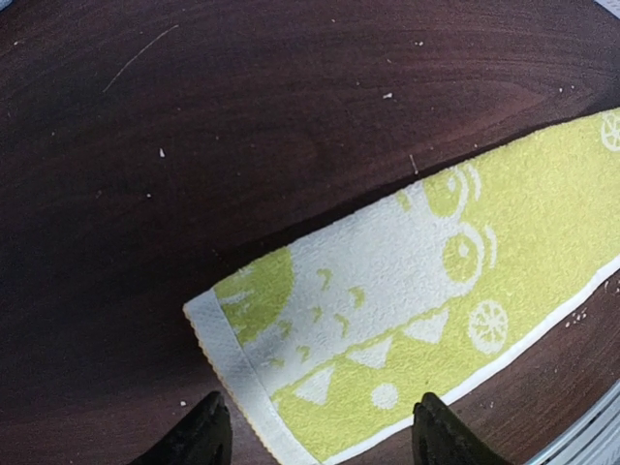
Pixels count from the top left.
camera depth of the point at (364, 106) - 16.1 cm
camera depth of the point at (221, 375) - 12.7 cm
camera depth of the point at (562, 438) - 19.0 cm
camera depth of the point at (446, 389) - 16.1 cm
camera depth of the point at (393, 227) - 15.3 cm
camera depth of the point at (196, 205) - 14.7 cm
